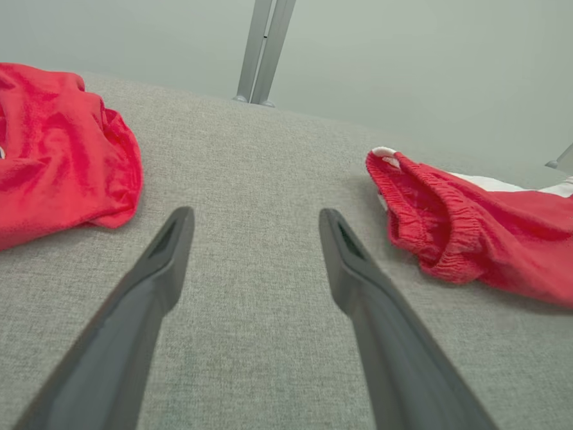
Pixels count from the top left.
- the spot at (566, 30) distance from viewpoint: 75.3 cm
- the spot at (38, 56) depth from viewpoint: 57.0 cm
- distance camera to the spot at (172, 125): 29.6 cm
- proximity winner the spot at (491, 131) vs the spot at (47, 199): the spot at (47, 199)
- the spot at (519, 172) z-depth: 47.9 cm
